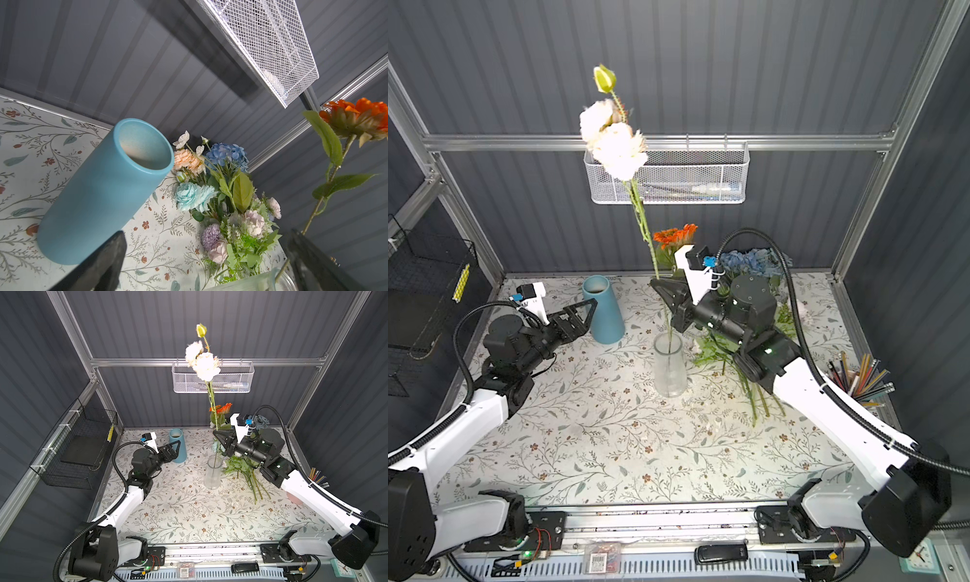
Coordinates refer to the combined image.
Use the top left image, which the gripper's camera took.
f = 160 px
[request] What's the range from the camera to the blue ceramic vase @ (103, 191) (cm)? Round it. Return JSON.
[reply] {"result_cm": 16}
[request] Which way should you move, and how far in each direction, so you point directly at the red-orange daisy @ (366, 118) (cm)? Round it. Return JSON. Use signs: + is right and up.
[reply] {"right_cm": 19, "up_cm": 3}
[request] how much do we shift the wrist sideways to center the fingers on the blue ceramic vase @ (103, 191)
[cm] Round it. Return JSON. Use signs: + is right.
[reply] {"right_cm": -10}
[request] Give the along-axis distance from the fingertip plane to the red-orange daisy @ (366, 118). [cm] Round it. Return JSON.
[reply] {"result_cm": 12}
